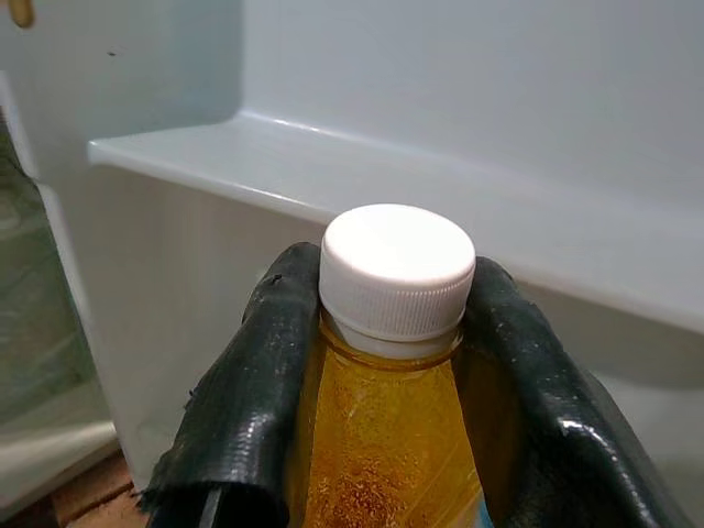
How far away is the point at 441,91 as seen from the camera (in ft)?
0.614

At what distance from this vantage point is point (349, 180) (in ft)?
0.596

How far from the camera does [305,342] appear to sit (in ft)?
0.216

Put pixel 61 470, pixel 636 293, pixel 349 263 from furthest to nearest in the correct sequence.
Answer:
pixel 61 470 > pixel 636 293 > pixel 349 263

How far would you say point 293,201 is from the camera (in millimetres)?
164

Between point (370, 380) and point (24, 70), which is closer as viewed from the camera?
point (370, 380)

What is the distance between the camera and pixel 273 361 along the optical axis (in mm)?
61

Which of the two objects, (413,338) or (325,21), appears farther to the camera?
(325,21)

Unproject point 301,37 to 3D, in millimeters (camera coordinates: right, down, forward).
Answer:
(-21, -97, 196)

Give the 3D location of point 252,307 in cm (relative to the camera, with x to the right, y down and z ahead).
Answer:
(-1.6, 0.8, 7.2)

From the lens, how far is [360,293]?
0.236 ft

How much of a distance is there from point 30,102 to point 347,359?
180 mm

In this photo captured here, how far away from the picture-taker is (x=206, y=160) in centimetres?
18.5

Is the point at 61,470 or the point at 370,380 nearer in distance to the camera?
the point at 370,380

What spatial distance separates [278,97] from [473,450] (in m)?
0.183

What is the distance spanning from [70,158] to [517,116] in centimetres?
19.2

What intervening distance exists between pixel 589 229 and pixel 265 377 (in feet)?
0.494

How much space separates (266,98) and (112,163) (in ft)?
0.248

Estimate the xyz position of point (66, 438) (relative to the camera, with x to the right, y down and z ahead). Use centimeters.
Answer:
(-28.9, 18.4, 45.7)

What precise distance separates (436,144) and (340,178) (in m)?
0.048

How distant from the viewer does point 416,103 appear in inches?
7.60

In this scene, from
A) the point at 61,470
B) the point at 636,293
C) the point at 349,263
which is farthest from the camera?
the point at 61,470

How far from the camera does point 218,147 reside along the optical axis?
19.6cm
